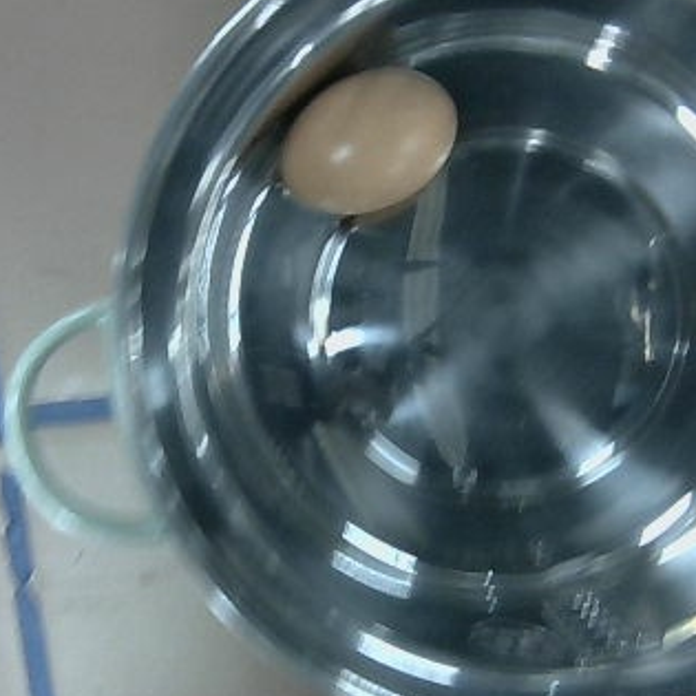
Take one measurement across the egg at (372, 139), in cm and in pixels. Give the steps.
Physical size ≈ 5.6 cm
Edges: (308, 204), (433, 79)
Apparent size = √((433 - 308)² + (204 - 79)²) = 177 px
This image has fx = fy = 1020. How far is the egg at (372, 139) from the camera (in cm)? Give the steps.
Distance from the camera = focal length × physical size / apparent size = 1020 × 5.6 / 177 = 32.3 cm
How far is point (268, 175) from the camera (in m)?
0.318
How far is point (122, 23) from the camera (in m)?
0.384
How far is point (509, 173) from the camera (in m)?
0.353
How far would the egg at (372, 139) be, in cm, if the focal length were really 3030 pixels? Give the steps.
Distance from the camera = focal length × physical size / apparent size = 3030 × 5.6 / 177 = 95.9 cm
